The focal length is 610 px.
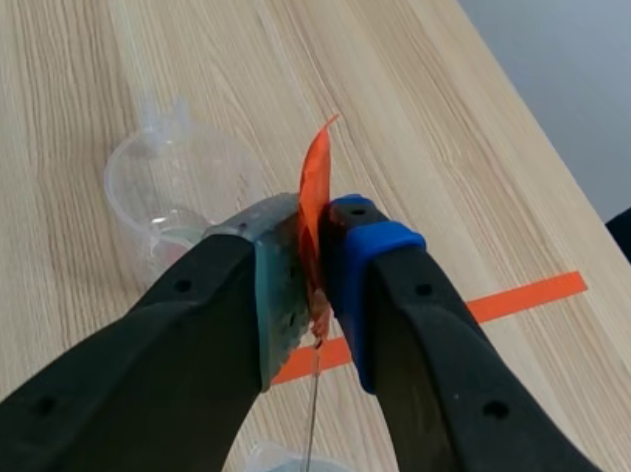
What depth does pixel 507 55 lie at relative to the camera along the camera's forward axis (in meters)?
0.989

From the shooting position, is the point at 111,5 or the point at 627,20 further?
the point at 627,20

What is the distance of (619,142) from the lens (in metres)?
1.058

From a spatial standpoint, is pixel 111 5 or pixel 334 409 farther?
pixel 111 5

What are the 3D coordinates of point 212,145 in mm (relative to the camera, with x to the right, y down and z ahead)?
(-85, -76, 513)

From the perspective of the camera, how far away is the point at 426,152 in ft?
1.850

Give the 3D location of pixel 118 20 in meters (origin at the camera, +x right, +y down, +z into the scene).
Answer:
(-0.178, -0.196, 0.563)

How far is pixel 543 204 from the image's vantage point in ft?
1.847

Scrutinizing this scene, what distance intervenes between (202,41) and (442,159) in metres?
0.250

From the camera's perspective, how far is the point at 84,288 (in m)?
0.427

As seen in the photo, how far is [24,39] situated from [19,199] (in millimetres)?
164

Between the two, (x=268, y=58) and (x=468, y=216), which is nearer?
(x=468, y=216)

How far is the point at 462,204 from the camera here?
0.540 m

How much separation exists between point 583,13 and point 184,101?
2.233 ft

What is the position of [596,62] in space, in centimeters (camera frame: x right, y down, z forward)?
(46.3, -28.7, 94.9)

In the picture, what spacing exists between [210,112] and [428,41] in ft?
0.882

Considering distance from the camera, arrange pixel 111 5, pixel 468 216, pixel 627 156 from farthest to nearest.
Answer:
pixel 627 156, pixel 111 5, pixel 468 216

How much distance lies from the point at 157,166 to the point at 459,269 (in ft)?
0.841

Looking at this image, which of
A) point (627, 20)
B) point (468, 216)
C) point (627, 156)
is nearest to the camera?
point (468, 216)

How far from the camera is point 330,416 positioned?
41.6 cm

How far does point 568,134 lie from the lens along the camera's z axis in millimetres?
1079

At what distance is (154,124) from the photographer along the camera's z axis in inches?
20.07

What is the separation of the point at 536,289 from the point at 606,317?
0.068 m
